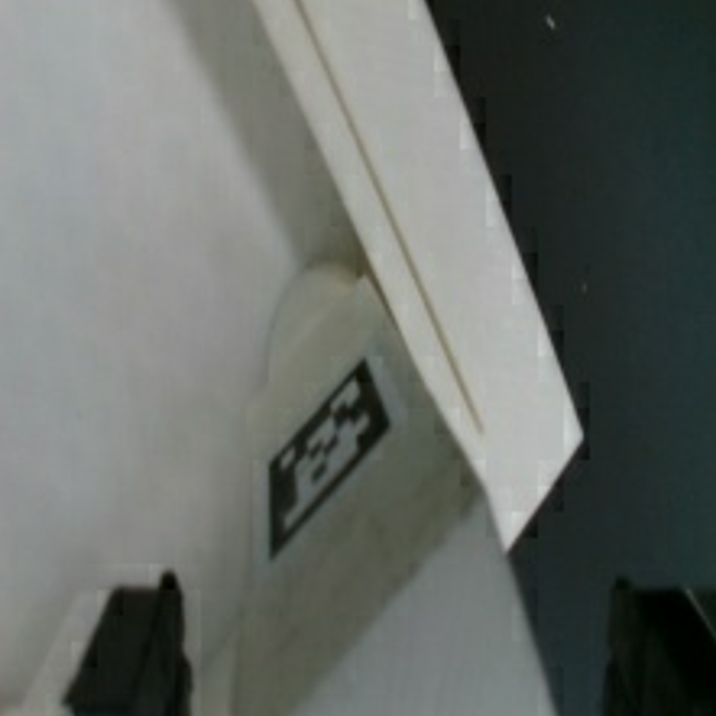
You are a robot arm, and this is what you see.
Q1. How far off is the surface at column 95, row 273 from whoever took this picture?
A1. 13.3 centimeters

Q2. Which of the surface at column 108, row 442 and the surface at column 422, row 597 is the camera farther from?
A2. the surface at column 108, row 442

Q3. Is the separation between the surface at column 507, row 254 and the camera under 6.6 centimeters?
A3. no

Q4. Tell me the distance from the viewpoint to the surface at column 315, row 416.
A4. 9.7 centimeters

Q5. Tell me if the surface at column 1, row 519 is nearer to the camera than 8 centimeters.
A5. no

Q6. depth from camera for the surface at column 228, row 675
A6. 14.7 centimeters

